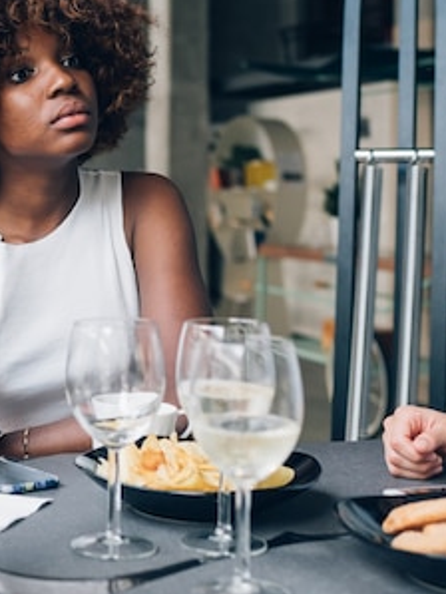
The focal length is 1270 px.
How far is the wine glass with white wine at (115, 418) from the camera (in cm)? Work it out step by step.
Opposite edges: (115, 318), (115, 561)
True span ≈ 21.6 cm
Apparent span = 561 − 318 = 243 px
Depth = focal length × true span ÷ apparent span = 1270 × 21.6 ÷ 243 = 112.9 cm
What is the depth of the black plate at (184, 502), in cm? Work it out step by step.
Opposite edges: (80, 468), (321, 470)
True span ≈ 23.5 cm
Apparent span = √((321 − 80)² + (470 − 468)²) = 241 px
Depth = focal length × true span ÷ apparent span = 1270 × 23.5 ÷ 241 = 123.8 cm
